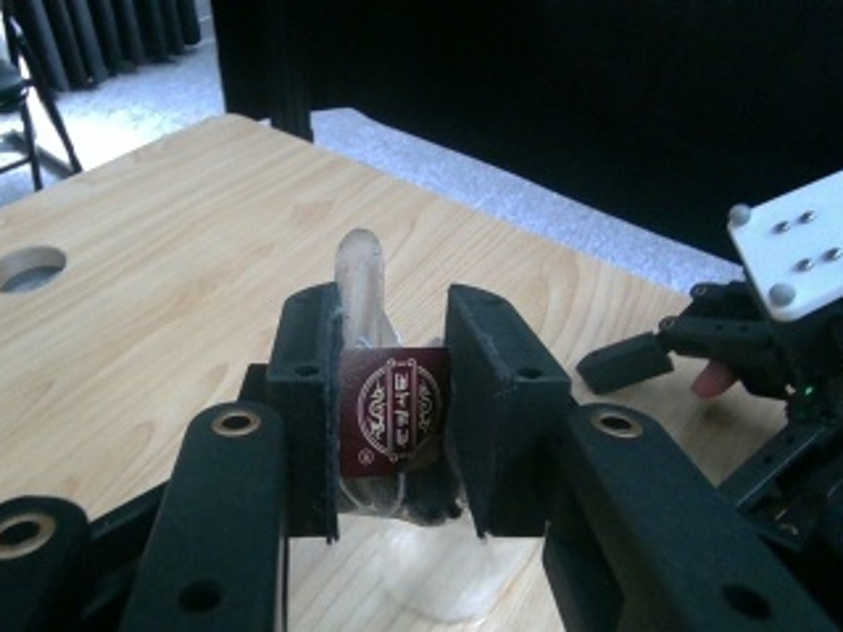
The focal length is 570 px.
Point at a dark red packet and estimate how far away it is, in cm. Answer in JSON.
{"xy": [391, 377], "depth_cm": 9.5}
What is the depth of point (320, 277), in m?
0.366
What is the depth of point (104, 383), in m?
0.306
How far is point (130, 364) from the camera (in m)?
0.315
